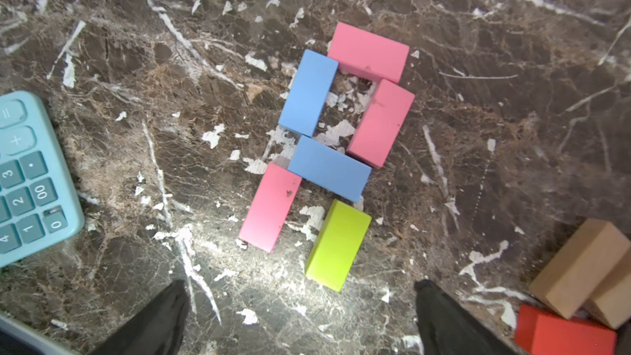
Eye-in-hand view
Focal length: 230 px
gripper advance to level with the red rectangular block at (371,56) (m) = 0.138
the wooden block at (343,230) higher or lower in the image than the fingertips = higher
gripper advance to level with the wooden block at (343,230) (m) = 0.077
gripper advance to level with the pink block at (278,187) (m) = 0.092
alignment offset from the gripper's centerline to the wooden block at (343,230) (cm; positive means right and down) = 3.2, 3.8
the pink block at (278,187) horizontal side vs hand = left
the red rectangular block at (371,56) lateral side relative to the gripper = right
